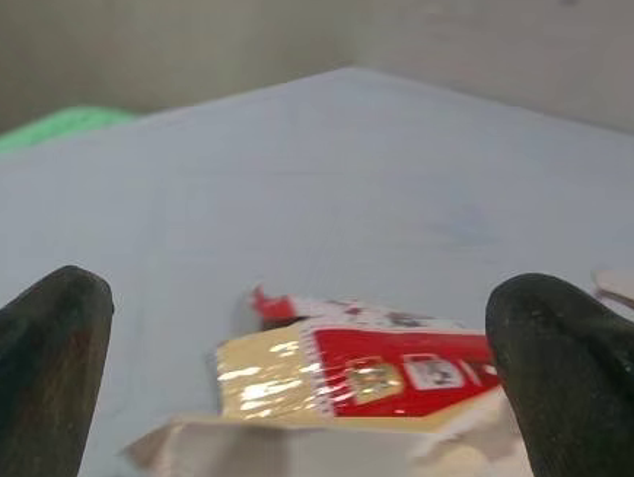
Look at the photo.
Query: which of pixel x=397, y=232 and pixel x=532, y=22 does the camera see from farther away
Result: The farther one is pixel x=532, y=22.
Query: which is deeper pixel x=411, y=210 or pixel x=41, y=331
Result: My answer is pixel x=411, y=210.
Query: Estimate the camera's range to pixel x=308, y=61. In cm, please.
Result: Maybe 87.3 centimeters.
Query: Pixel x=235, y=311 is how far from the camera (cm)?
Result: Looks like 28.2 centimeters.
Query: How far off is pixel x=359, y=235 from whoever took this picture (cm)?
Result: About 37.3 centimeters.
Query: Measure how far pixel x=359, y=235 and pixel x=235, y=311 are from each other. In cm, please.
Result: approx 11.8 centimeters
